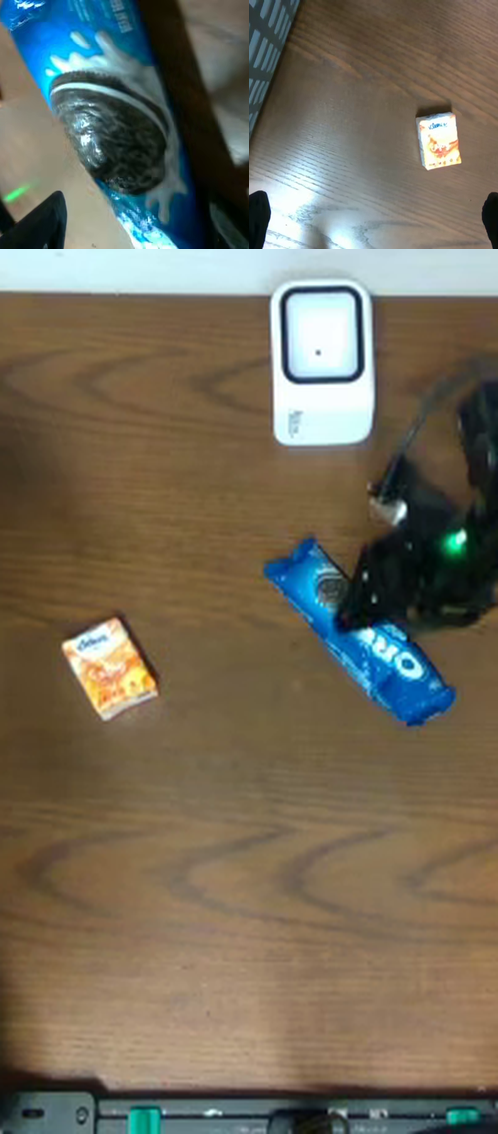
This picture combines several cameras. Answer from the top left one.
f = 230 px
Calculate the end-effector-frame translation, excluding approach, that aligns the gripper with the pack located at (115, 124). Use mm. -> left: 4 millimetres; up: 42 millimetres
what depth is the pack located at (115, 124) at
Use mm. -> 70 millimetres
